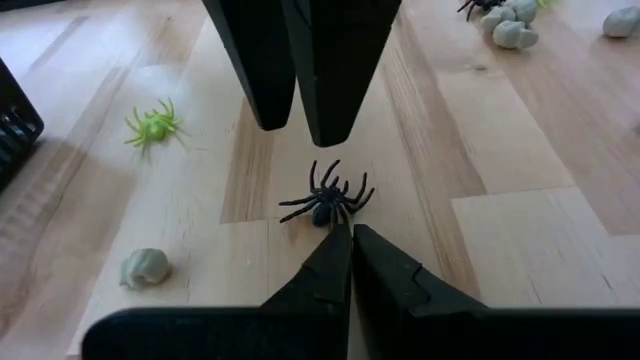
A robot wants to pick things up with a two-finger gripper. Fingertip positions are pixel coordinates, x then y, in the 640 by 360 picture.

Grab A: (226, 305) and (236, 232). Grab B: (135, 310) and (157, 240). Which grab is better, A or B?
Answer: B

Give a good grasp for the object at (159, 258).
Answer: [[145, 237], [153, 314]]

